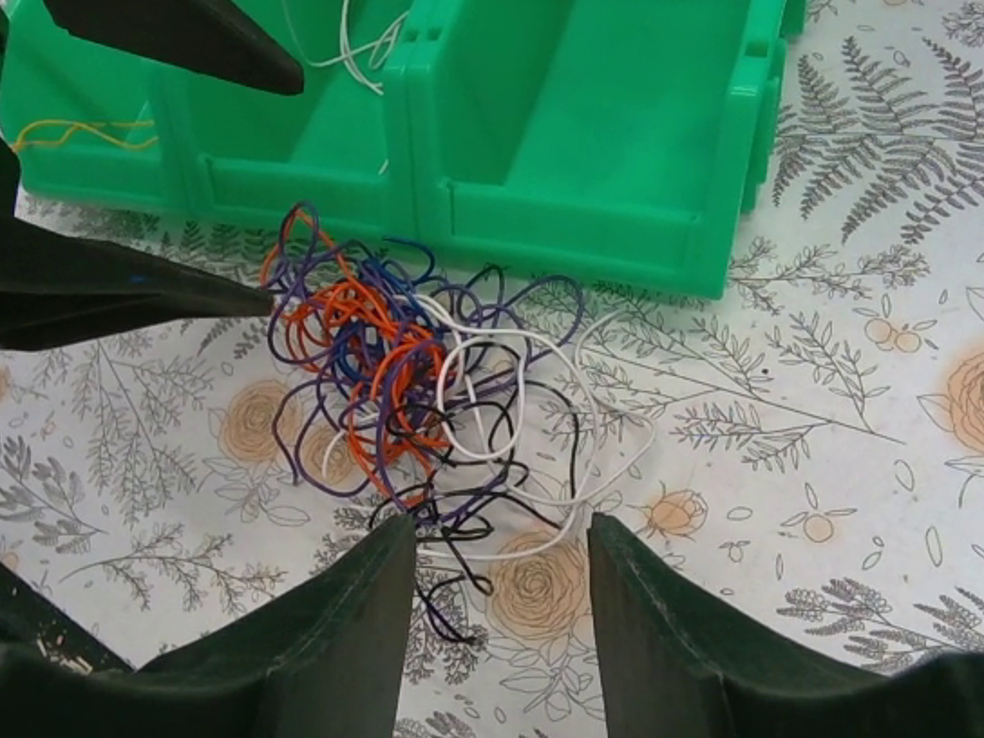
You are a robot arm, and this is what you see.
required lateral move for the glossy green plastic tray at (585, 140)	Right
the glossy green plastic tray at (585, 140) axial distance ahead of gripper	8.8 inches
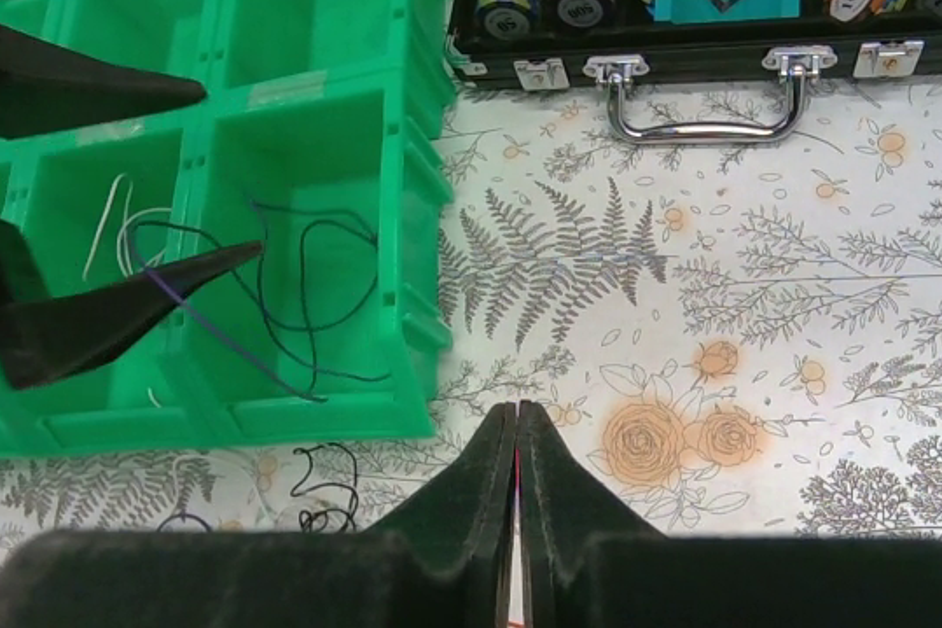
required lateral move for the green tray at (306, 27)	Left
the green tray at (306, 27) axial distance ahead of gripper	15.2 inches
